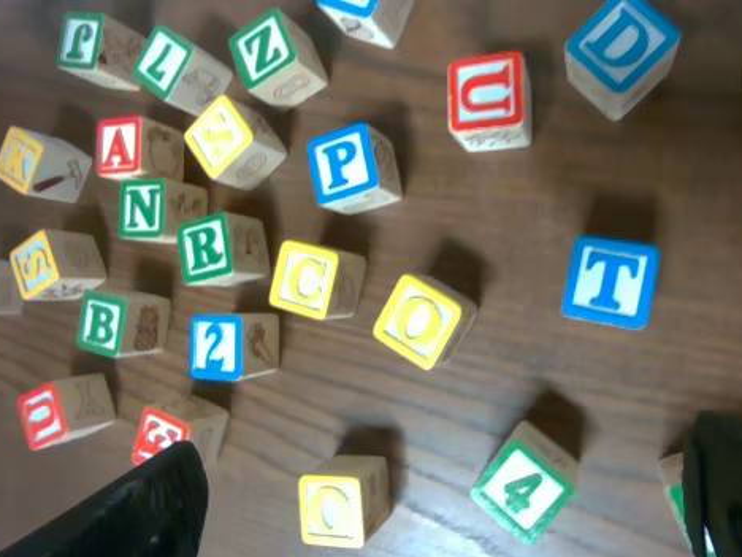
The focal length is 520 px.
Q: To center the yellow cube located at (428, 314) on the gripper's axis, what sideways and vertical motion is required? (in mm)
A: left by 1; down by 27
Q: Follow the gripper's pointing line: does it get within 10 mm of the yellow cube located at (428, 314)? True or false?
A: False
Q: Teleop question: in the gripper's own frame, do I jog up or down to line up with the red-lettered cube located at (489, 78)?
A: up
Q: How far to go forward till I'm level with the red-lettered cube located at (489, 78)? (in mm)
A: 148
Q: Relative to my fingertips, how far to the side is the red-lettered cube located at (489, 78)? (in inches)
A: right by 0.9
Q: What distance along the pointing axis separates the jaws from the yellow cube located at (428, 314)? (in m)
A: 0.113
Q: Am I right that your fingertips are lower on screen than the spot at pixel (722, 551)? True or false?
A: False
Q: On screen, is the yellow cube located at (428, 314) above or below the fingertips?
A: Above
